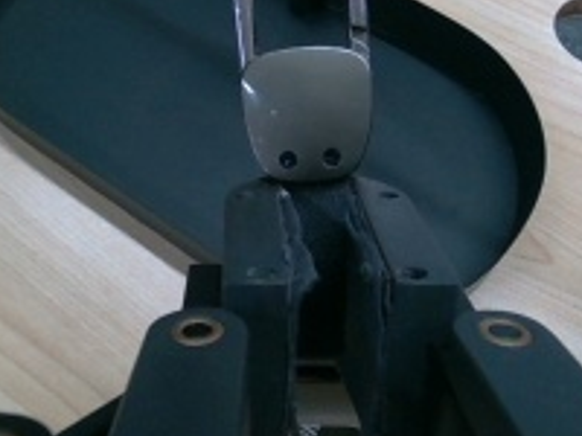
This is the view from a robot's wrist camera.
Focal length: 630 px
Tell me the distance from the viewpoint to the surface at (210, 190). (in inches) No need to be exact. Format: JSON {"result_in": 11}
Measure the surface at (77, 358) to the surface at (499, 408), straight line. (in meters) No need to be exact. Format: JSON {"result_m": 0.22}
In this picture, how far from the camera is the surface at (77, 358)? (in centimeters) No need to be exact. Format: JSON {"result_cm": 25}
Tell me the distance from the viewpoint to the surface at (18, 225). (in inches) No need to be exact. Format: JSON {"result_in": 11}
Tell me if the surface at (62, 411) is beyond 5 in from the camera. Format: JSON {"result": true}
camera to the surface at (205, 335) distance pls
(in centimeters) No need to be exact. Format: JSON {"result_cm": 7}
